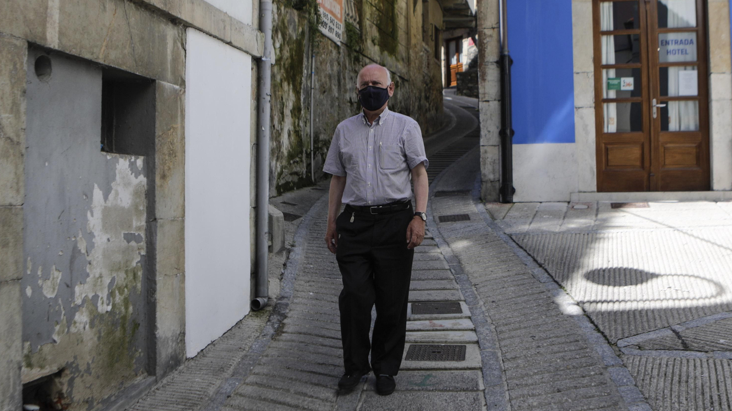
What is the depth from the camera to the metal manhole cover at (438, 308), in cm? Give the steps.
Edge pixels: (410, 308), (461, 306)
Real span across the line of sight ~ 35.6 cm
Apparent span = sqrt((461 - 410)**2 + (308 - 306)**2) = 51 px
Focal length ~ 700 px
Depth = focal length * real span / apparent span = 700 * 35.6 / 51 = 488.6 cm
